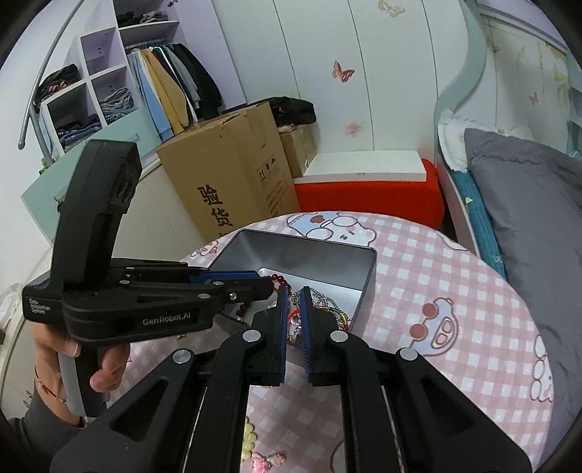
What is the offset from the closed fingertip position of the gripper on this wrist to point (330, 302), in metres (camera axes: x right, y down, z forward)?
(0.039, 0.029, 0.087)

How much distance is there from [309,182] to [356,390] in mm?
1144

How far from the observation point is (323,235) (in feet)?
0.953

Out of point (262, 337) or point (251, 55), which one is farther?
point (251, 55)

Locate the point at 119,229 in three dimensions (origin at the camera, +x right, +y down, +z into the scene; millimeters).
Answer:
(-696, -31, 726)

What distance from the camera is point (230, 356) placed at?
6.6 centimetres

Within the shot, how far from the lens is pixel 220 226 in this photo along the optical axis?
1018mm

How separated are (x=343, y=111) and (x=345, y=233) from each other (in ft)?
3.633

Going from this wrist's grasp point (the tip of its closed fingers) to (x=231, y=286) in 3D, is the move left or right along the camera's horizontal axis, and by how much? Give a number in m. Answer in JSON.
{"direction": "left", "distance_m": 0.041}

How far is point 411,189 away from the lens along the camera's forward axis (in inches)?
36.16

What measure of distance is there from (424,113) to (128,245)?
1586 mm

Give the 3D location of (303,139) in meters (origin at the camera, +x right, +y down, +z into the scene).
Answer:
(0.070, -0.524, 1.134)

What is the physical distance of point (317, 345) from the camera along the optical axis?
0.251 feet

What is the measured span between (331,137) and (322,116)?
0.465 ft

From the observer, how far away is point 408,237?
249 mm

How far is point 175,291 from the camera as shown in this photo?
0.108 meters

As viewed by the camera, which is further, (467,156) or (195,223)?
(195,223)

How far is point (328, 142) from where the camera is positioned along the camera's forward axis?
4.180 feet

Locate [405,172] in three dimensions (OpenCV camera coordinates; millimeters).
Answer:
(539, -303, 935)

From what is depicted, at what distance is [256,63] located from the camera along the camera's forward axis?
1.022m

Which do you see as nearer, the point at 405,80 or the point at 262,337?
the point at 262,337

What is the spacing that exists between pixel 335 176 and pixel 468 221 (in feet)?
2.199

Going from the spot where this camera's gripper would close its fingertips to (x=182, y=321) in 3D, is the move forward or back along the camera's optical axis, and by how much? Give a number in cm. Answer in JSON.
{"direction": "back", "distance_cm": 3.4}

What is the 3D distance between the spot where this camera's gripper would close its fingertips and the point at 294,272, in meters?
0.120

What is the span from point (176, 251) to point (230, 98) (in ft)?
3.136

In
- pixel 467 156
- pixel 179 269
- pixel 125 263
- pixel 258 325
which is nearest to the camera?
pixel 258 325

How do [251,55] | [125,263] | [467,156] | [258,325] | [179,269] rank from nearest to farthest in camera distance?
[258,325] → [125,263] → [179,269] → [467,156] → [251,55]
